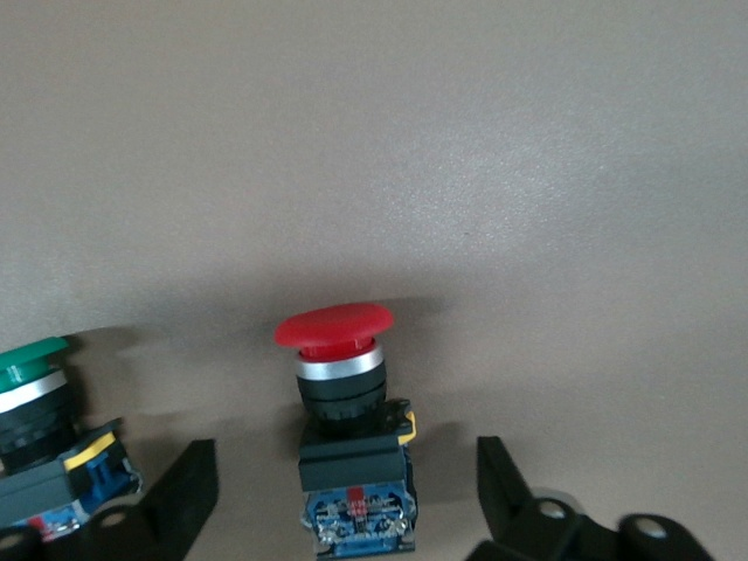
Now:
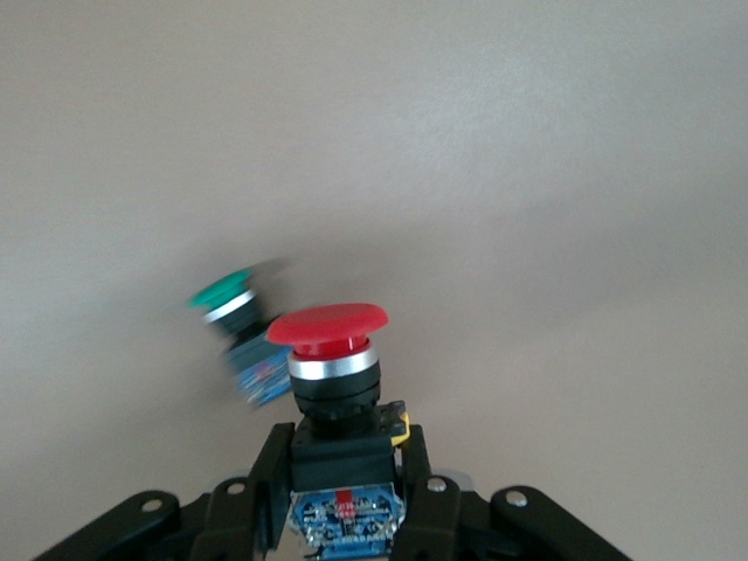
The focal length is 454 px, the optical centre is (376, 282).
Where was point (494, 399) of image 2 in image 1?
out of view
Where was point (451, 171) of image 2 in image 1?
[433, 231]
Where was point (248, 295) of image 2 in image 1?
[44, 387]
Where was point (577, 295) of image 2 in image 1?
[621, 475]
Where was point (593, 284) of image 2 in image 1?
[650, 462]
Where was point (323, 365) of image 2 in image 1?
moved
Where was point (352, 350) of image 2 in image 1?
moved
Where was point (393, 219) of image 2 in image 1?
[323, 295]
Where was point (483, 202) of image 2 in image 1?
[479, 292]
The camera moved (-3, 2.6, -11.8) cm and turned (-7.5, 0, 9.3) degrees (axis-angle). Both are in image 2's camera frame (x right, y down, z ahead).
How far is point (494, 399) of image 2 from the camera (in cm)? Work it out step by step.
Same point in image 1: out of view, so can't triangulate
Estimated depth ≈ 30.6 cm
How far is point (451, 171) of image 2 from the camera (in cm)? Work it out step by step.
Same point in image 1: (433, 231)
Lens distortion: small
Without the rotation = (433, 231) rotated by (7.5, 0, -9.3) degrees = (420, 161)
Disparity in x = 420 − 451 = -31 px
Pixels from centre = 420 − 376 = 44 px
Depth = (focal length × move right − pixels from centre × move ahead) / disparity = (454 × (-3) − 44 × (-11.8)) / (-31) = (-1362 − (-519.2)) / (-31) = -842.8 / (-31) = 27.2 cm
